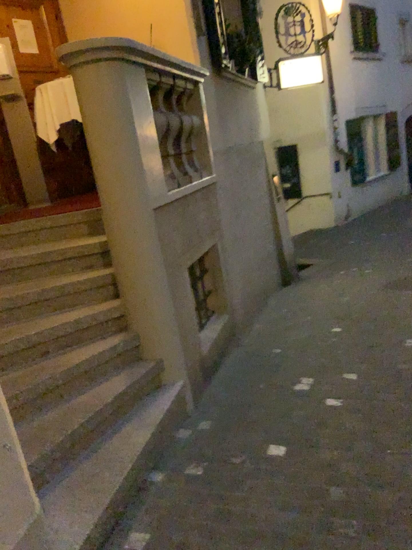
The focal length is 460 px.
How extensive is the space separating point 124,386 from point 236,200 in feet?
8.38

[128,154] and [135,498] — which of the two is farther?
[128,154]

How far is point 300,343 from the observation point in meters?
4.12

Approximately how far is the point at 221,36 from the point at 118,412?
3.42 meters

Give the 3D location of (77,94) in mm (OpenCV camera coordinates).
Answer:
(-688, -939, 2469)

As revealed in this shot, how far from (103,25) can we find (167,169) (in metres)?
2.38

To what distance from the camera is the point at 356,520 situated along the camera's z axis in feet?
6.31

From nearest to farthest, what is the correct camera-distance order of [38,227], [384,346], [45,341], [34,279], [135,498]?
[135,498], [45,341], [34,279], [38,227], [384,346]

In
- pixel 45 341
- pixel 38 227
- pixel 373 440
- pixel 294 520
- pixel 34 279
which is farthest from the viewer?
pixel 38 227

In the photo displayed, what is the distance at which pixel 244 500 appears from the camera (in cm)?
211

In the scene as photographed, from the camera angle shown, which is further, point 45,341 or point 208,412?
point 208,412

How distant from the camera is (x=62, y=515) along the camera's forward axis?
1.92 meters

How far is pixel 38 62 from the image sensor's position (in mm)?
4480

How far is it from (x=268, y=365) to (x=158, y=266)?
1.48 metres

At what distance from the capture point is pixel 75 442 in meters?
2.27

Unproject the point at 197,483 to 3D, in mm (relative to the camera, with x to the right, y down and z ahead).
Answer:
(-37, 1056, 2260)

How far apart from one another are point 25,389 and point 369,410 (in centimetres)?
200

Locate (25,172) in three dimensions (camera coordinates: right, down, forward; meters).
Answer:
(-1.67, -0.90, 4.28)

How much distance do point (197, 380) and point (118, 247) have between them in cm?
107

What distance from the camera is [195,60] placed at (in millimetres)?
3928

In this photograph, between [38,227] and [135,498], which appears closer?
[135,498]

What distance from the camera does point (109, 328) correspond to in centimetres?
286

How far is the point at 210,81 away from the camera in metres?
4.01
